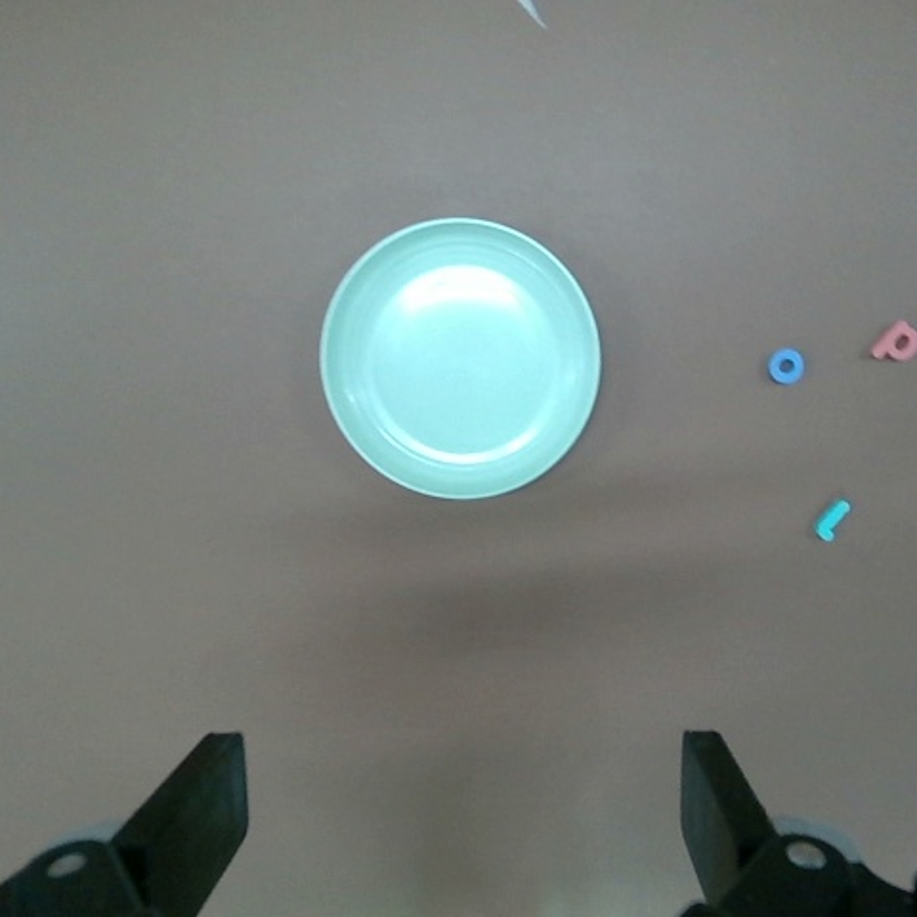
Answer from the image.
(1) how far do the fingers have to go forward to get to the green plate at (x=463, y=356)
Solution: The green plate at (x=463, y=356) is 39.0 cm ahead.
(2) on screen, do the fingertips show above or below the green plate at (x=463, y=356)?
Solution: The fingertips appear below the green plate at (x=463, y=356) in the 2D image.
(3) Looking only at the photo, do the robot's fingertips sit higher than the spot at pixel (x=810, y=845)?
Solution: Yes.
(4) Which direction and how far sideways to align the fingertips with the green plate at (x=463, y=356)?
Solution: Estimate: 2.6 cm left.
